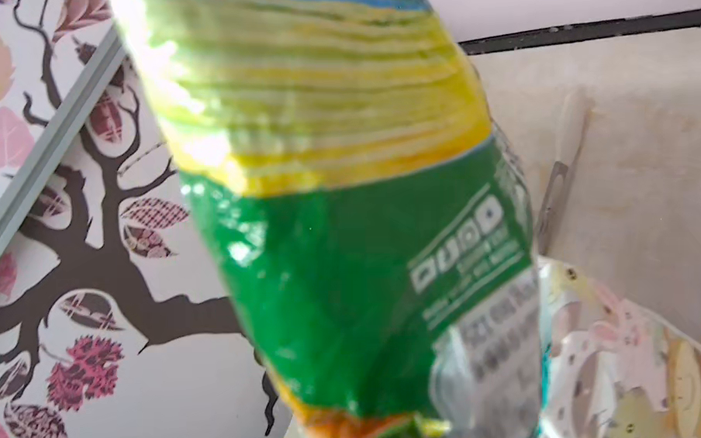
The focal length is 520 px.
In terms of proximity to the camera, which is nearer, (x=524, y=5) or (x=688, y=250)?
(x=688, y=250)

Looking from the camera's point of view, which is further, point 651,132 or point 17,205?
point 17,205

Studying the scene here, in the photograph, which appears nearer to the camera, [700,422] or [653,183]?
[700,422]

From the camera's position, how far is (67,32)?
69.6 cm

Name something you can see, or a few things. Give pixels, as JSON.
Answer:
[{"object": "green packet", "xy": [283, 110]}]

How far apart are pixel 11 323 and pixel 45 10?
0.35 m

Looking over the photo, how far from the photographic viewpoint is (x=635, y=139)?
0.53 m

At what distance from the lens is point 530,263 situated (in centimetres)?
7.5

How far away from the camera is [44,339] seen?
76.0 centimetres

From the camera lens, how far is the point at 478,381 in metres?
0.07

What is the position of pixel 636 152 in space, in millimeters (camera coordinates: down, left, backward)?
(-64, -307, -518)

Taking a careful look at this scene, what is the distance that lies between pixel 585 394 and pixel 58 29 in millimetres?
713

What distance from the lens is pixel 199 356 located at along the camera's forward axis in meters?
0.85

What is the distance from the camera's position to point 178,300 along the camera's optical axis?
0.83 meters

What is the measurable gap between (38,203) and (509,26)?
678mm

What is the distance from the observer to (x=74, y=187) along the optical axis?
0.74 metres

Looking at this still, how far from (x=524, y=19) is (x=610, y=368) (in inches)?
24.16

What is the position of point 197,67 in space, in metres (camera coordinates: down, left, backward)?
(-0.015, 0.015, -0.054)
